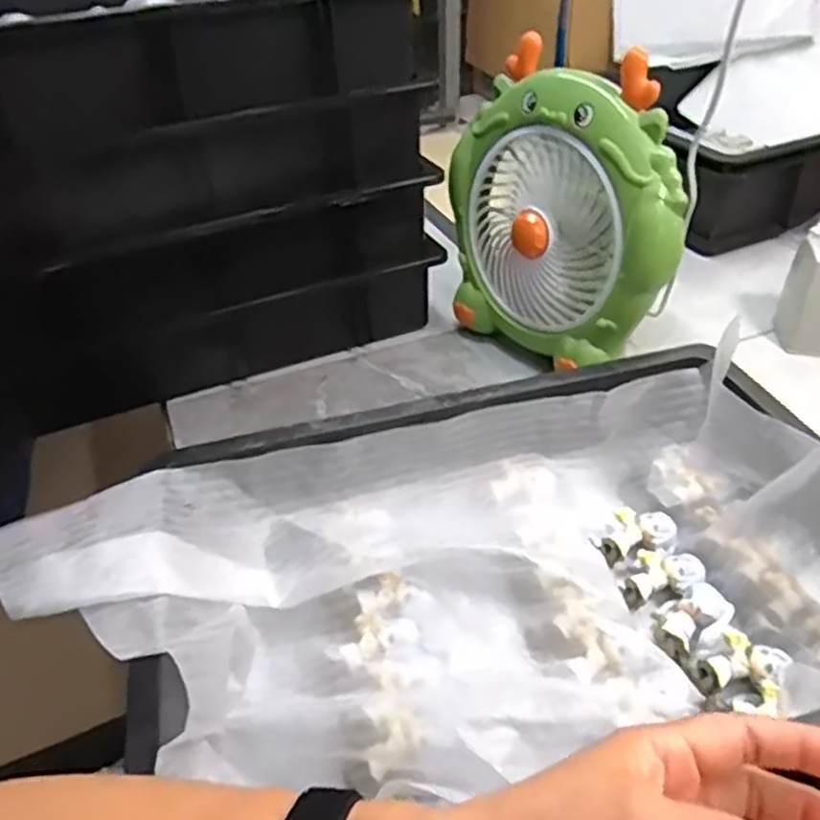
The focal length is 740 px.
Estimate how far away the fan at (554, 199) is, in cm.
66.0
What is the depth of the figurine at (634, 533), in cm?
52.4
